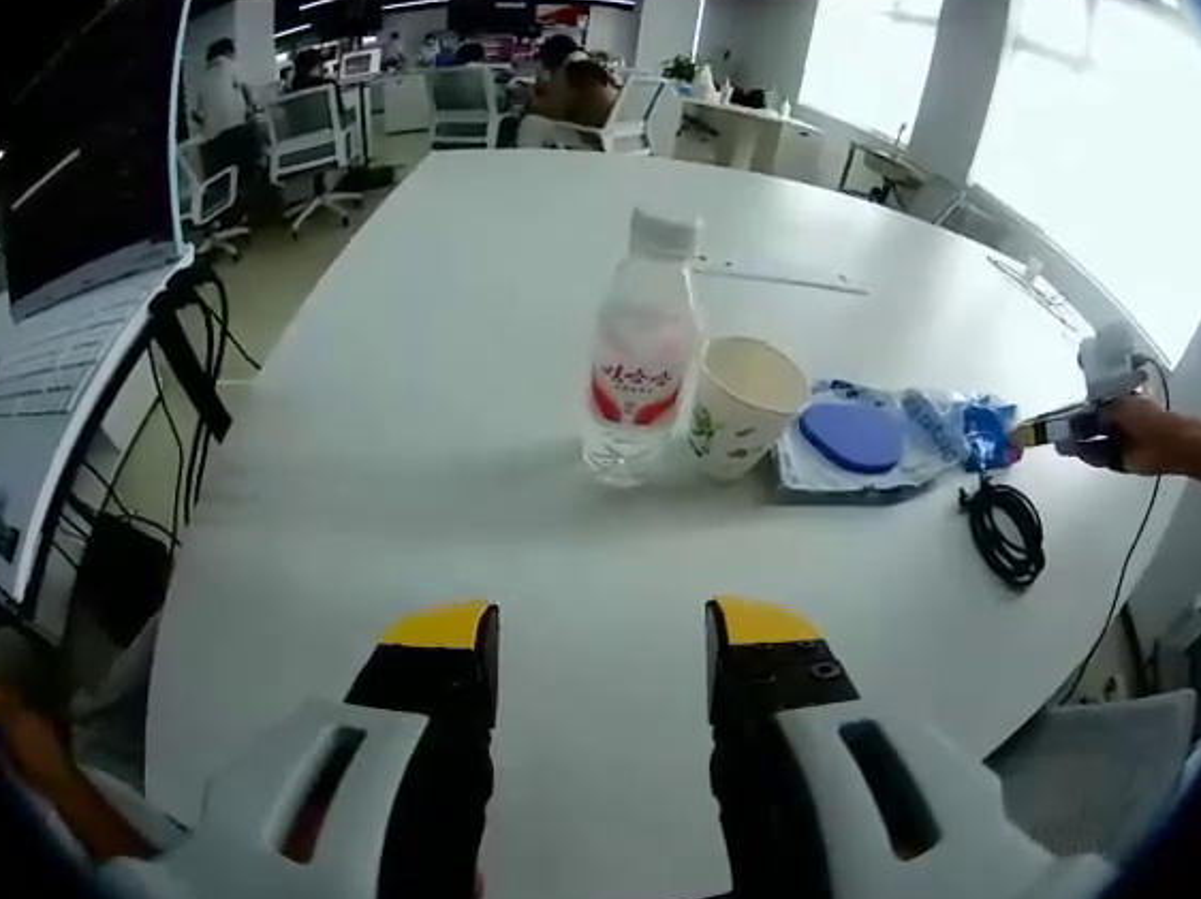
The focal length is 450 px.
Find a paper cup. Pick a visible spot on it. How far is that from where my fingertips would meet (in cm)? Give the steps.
Where the fingertips would meet: at (595, 581), depth ≈ 12.4 cm
Paper cup: at (753, 406), depth ≈ 24.2 cm
Ahead = object depth − fingertip depth = 24.2 − 12.4 = 11.8 cm
Right of the fingertips ≈ 8.6 cm
Down from the fingertips ≈ -5.1 cm
Straight-line distance = √(ahead² + right² + down²) = √(11.8² + 8.6² + (-5.1)²) = 15.5 cm
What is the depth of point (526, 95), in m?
2.167
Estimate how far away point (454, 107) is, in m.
2.116
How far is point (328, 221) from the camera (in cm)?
233.2
